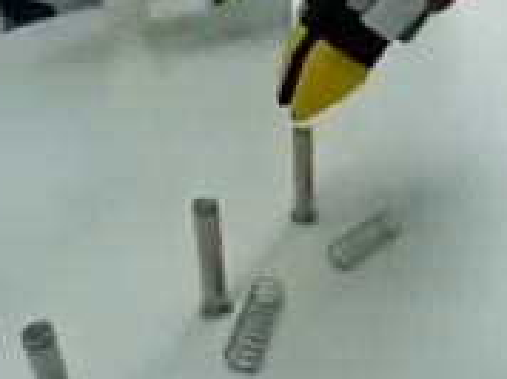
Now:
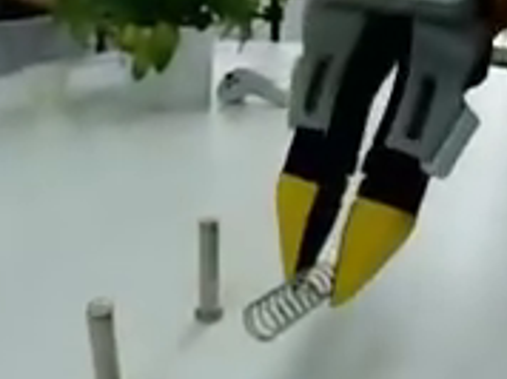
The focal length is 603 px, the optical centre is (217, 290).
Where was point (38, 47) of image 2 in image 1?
out of view
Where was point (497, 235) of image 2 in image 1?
out of view
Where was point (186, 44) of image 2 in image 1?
out of view
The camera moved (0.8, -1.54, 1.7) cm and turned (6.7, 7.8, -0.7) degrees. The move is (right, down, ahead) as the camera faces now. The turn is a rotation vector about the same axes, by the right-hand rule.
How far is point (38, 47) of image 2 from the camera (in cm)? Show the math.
Same point in image 1: out of view, so can't triangulate
Depth ~ 133.9 cm
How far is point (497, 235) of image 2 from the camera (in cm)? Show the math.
Same point in image 1: out of view, so can't triangulate
Depth ~ 46.0 cm
